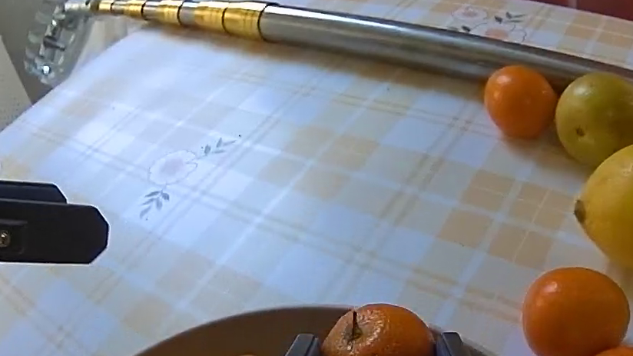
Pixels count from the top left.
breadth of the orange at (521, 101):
1.4 inches
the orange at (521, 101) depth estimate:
11.1 inches
